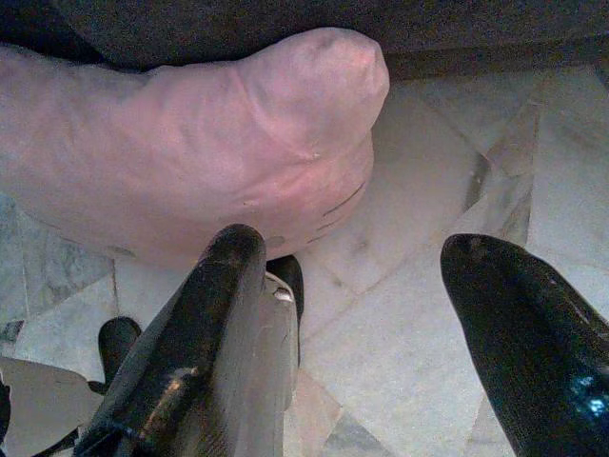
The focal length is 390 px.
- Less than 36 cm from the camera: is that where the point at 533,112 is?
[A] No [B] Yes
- A
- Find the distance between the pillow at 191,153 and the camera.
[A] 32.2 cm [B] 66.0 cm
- A
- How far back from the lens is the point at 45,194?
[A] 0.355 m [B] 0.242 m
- A
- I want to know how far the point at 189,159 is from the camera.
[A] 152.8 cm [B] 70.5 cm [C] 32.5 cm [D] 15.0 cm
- C
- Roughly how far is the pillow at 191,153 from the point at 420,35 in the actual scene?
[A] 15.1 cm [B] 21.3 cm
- B
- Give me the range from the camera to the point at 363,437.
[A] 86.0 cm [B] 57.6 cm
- B
